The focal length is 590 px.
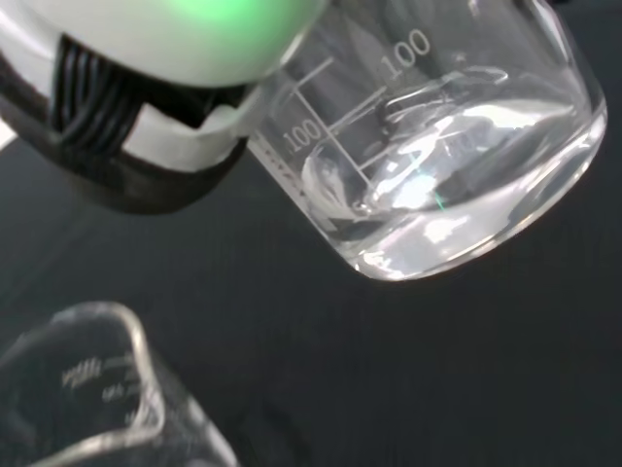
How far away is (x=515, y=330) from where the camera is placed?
0.874 ft

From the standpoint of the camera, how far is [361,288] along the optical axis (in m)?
0.319

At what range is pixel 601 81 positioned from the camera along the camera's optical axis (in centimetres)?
39.3

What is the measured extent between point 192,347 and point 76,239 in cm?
19.0

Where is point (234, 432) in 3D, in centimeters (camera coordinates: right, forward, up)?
(-3.6, 27.3, -9.1)

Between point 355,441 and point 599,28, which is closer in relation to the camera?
point 355,441

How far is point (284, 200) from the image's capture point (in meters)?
0.408

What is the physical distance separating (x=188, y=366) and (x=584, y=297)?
0.199 metres

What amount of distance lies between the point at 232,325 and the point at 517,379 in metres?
0.154

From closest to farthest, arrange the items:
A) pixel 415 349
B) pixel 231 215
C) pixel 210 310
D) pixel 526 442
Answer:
1. pixel 526 442
2. pixel 415 349
3. pixel 210 310
4. pixel 231 215

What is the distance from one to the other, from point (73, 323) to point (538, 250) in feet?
0.909

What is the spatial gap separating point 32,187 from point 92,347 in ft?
0.936

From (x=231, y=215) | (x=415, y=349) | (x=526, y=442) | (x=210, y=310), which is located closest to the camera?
(x=526, y=442)

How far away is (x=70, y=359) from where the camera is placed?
34.4 centimetres

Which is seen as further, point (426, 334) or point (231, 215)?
point (231, 215)

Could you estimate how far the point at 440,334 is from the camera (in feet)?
0.912

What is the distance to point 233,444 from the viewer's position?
0.269 m

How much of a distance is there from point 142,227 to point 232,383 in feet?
0.623

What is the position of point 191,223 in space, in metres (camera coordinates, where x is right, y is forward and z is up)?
(-0.088, 0.427, 0.008)

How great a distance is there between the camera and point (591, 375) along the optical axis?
0.785ft

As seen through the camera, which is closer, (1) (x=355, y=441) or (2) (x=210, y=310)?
(1) (x=355, y=441)

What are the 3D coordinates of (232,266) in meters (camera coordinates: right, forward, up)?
(-0.051, 0.372, -0.020)

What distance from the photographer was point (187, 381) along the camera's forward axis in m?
0.308
